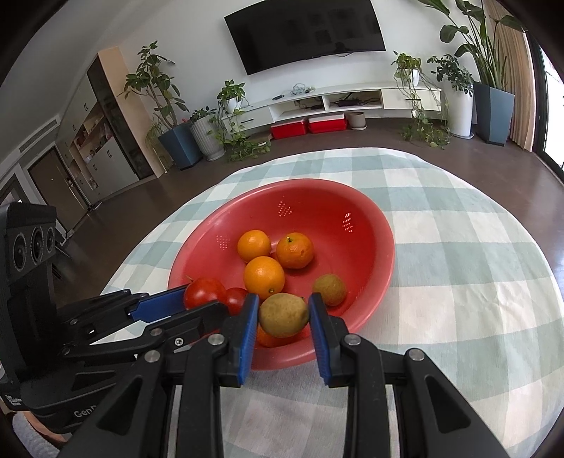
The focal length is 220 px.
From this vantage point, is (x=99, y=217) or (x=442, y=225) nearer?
(x=442, y=225)

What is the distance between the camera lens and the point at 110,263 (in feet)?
4.840

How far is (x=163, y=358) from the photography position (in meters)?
0.066

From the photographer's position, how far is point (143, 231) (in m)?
1.600

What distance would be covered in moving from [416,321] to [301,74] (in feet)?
7.207

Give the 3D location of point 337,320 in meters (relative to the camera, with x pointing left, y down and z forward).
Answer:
(-0.026, 0.035, 0.095)

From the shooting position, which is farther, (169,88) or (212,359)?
(169,88)

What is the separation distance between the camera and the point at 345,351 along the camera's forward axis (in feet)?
0.245

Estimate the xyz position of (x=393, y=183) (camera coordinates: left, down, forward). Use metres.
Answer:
(-0.159, -0.088, 0.272)

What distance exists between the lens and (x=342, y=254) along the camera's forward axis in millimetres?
204

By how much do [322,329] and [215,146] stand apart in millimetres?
2375

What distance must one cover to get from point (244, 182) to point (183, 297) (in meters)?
0.293

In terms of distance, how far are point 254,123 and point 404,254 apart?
6.561 ft

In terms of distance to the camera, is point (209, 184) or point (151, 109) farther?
point (151, 109)

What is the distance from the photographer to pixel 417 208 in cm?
22.5

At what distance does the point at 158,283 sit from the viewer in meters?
0.261

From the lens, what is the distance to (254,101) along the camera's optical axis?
1.863m
